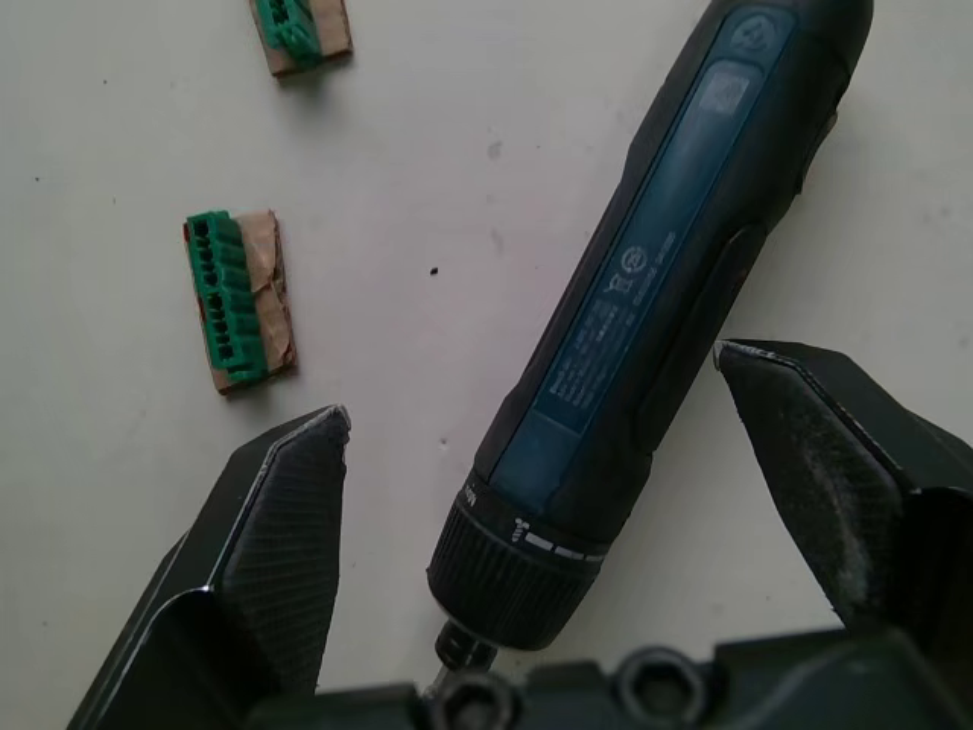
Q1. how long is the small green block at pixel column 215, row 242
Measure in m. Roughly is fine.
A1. 0.04 meters end to end.

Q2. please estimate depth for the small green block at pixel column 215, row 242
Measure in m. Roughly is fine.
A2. Estimated at 0.15 meters.

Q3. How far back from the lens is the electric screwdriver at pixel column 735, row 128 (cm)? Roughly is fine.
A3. Maybe 12 centimeters.

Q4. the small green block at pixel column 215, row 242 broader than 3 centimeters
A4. No.

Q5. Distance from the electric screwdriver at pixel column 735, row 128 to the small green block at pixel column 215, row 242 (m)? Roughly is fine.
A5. I'd say 0.12 meters.

